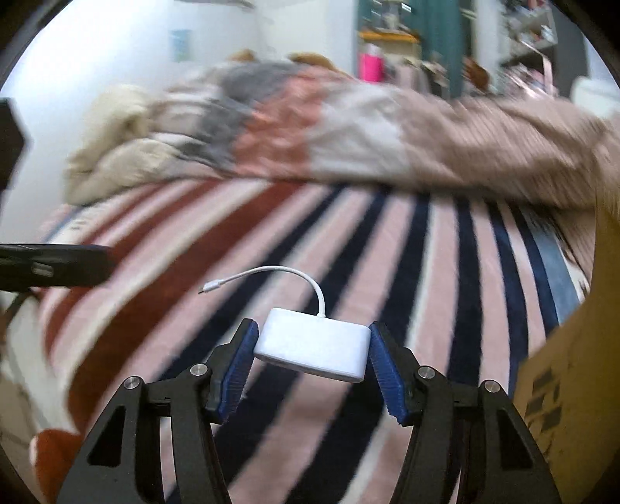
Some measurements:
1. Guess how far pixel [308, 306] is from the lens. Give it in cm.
Maybe 21.1 cm.
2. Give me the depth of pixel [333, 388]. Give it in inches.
That's 6.2 in.
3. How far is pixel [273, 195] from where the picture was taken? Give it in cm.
About 36.7 cm.
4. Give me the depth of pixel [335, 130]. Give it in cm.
Somewhere near 35.4 cm.
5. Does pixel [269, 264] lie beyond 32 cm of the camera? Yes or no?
No
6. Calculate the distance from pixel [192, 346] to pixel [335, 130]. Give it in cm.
Roughly 37.2 cm in a straight line.
